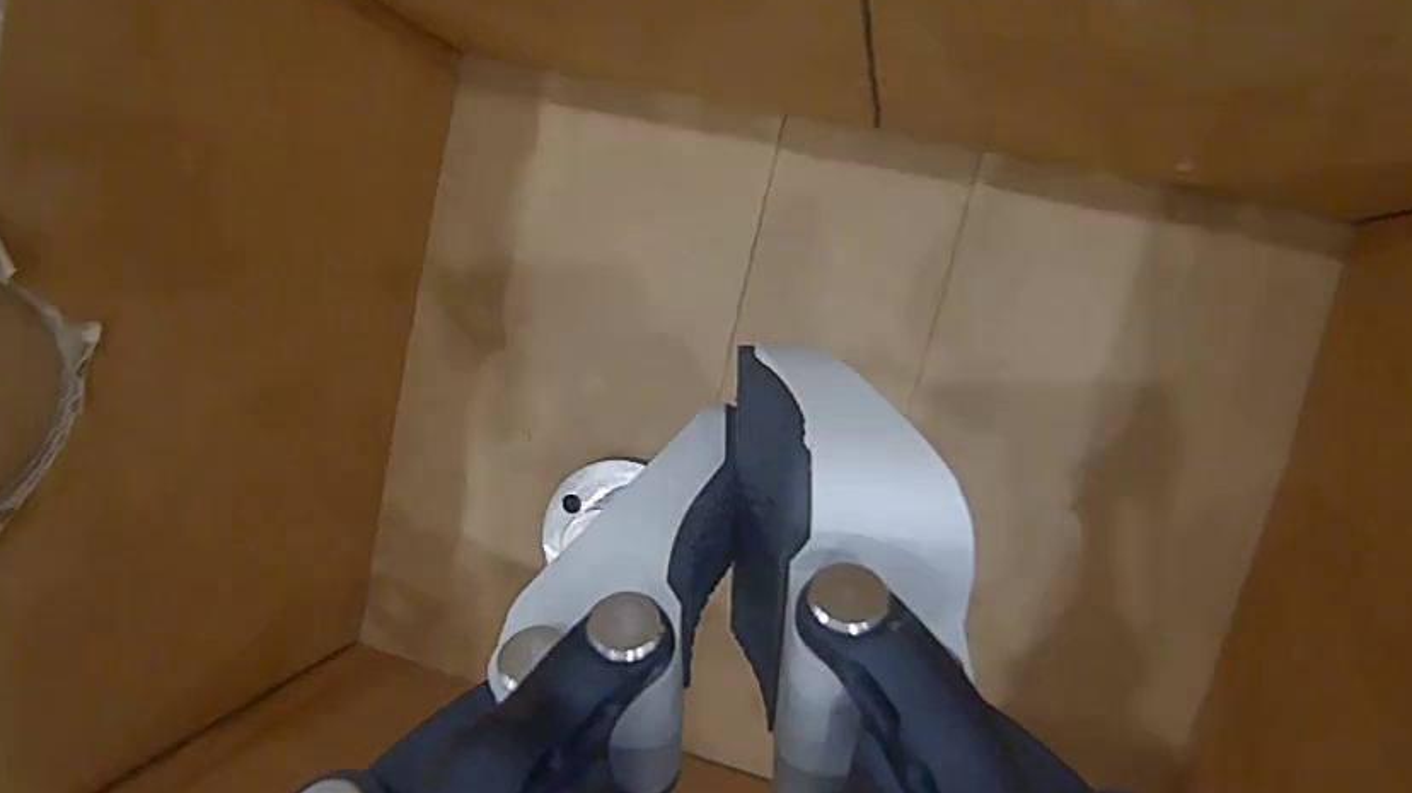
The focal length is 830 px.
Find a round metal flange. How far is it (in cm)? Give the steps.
Location: (561, 507)
Edge pixels: (542, 536), (619, 457)
Apparent span = √((619 - 542)² + (536 - 457)²) = 110 px
True span ≈ 3.9 cm
Depth = focal length × true span / apparent span = 830 × 3.9 / 110 = 29.4 cm
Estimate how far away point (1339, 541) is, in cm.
20.0
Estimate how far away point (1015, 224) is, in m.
0.250
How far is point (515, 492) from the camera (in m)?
0.295
